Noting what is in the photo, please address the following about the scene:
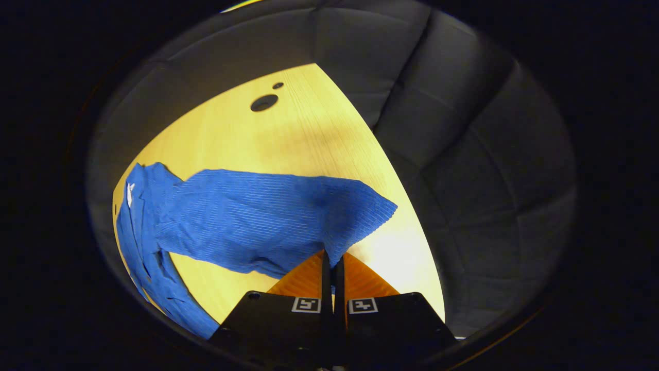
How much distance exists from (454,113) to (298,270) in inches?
24.08

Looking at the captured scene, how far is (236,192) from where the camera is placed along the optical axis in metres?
0.18

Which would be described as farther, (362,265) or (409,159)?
(409,159)

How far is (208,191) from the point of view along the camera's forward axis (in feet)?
0.60

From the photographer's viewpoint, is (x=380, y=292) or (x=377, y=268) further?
(x=377, y=268)

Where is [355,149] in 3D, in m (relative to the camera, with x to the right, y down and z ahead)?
(0.031, -0.057, 0.198)

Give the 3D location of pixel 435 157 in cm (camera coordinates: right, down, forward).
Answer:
(43.1, -14.9, 56.6)

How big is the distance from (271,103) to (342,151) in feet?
0.58

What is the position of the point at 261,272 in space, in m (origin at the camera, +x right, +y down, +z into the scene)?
(-0.076, 0.103, 0.150)

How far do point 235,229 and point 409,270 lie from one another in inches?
8.24

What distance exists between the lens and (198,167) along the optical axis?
0.22m

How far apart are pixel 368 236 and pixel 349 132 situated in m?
0.15

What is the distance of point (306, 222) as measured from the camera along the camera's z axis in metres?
0.17

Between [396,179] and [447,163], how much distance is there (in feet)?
1.65

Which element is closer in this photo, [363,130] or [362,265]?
[362,265]

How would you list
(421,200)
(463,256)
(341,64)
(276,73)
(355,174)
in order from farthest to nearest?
1. (421,200)
2. (463,256)
3. (341,64)
4. (276,73)
5. (355,174)

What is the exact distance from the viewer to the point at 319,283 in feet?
0.26

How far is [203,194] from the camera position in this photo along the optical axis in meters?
0.18

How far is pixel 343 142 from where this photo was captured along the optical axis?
0.664 ft

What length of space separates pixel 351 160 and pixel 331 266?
13.5 centimetres

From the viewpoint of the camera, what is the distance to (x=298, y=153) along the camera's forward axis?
20.3cm

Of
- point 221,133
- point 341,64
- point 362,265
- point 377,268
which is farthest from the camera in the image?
point 341,64

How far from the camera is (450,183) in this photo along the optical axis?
1.678 ft
